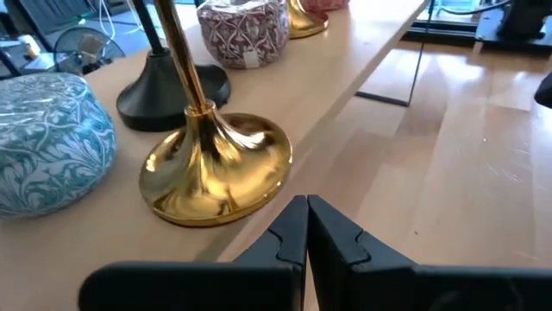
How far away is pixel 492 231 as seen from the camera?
0.247 m

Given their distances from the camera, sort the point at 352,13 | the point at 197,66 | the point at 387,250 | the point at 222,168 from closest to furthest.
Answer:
1. the point at 387,250
2. the point at 222,168
3. the point at 197,66
4. the point at 352,13

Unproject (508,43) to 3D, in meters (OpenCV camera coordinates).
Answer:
(0.392, -0.196, 0.471)

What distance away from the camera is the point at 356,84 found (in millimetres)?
179

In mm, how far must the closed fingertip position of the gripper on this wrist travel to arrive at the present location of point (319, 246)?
30

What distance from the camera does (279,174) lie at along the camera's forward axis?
4.47 inches

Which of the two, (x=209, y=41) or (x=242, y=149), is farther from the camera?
(x=209, y=41)

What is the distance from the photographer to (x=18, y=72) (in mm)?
2511

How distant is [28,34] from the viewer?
270.2cm

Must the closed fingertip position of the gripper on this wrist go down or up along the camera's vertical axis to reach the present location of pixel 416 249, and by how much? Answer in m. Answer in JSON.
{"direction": "down", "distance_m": 0.060}

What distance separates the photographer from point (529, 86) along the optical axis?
40.6 cm

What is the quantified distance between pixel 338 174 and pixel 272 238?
261mm

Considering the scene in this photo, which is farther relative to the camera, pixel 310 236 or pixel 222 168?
pixel 222 168

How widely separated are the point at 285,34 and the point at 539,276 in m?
0.199

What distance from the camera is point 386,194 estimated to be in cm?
29.0

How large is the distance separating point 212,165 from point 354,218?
0.655ft

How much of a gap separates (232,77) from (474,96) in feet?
1.252

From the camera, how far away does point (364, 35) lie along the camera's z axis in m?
0.228

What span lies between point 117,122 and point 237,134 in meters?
0.094

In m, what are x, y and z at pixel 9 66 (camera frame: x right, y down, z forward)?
(-2.421, -0.823, 2.494)

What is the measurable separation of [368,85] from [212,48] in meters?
0.328

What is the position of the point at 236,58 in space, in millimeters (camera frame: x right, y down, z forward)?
(-29, -68, 191)

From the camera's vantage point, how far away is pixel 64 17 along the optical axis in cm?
324.0

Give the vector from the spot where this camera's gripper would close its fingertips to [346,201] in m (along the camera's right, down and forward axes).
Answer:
(0.060, 0.026, 0.180)

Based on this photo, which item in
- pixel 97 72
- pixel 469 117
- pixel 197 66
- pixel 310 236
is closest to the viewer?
pixel 310 236

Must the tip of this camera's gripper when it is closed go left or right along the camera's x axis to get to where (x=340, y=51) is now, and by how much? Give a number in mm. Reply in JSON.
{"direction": "right", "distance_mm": 37}

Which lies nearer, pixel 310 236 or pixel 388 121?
pixel 310 236
